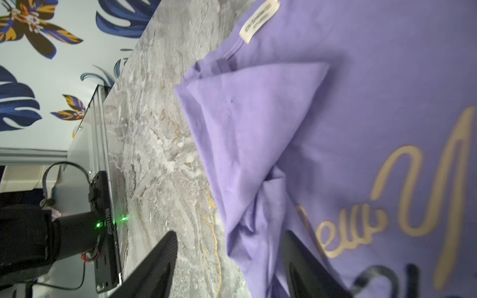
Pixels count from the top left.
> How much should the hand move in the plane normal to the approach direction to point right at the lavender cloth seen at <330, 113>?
6.7 cm right, then 5.5 cm up
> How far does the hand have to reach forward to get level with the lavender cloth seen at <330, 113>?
5.0 cm
